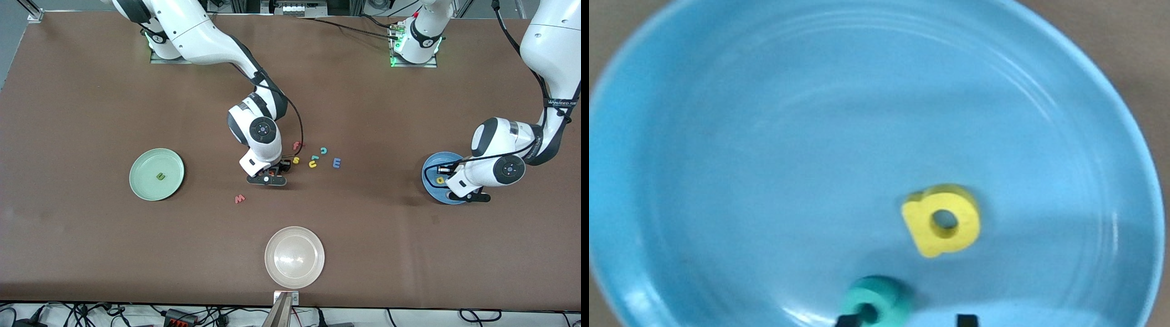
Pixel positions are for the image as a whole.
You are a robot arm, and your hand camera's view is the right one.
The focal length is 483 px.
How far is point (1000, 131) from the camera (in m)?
0.160
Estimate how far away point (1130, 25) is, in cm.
14.9
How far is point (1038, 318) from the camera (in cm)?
18.9
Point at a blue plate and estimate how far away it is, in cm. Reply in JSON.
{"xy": [785, 131], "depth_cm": 16.7}
